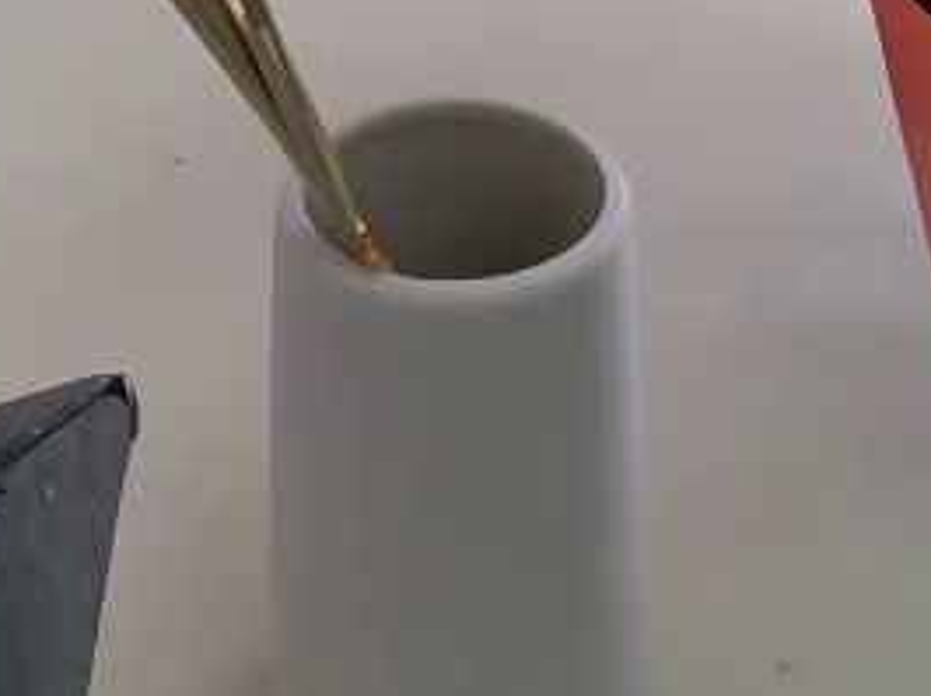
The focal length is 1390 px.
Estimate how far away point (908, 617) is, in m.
0.319
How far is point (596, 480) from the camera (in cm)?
23.6
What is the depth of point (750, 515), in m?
0.342
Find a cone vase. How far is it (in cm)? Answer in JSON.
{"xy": [456, 498], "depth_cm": 22.2}
